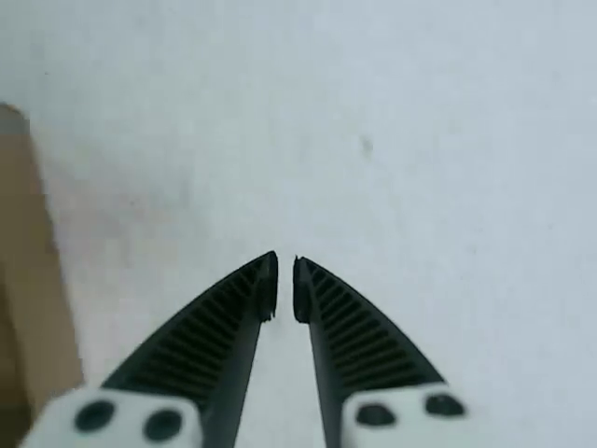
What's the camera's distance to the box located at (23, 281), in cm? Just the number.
18.0

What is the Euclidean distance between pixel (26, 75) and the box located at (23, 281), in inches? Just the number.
4.0

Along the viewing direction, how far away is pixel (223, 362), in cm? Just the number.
9.2

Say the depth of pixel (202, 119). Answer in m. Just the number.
0.212

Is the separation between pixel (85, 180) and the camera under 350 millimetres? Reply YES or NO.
YES.

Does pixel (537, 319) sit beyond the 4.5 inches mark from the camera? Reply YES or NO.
YES.

